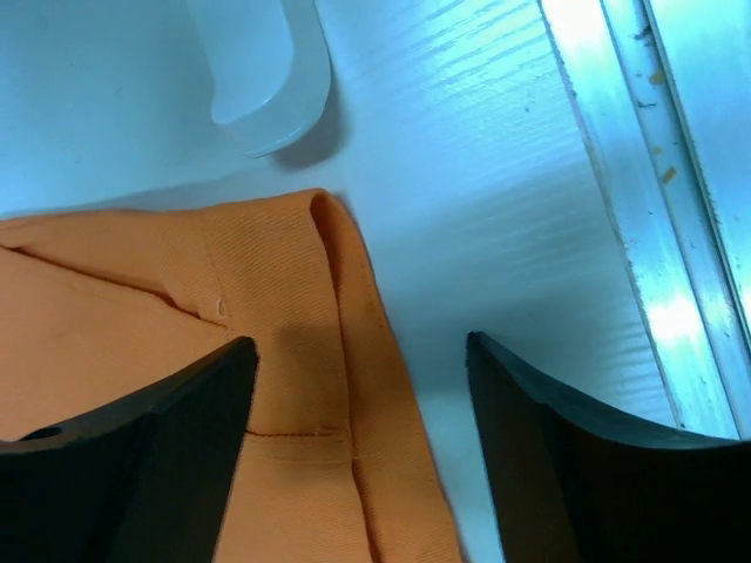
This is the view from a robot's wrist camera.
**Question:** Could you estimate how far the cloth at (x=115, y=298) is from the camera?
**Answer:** 200 mm or so.

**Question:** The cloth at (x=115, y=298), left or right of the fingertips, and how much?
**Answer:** I'd say 109 mm left.

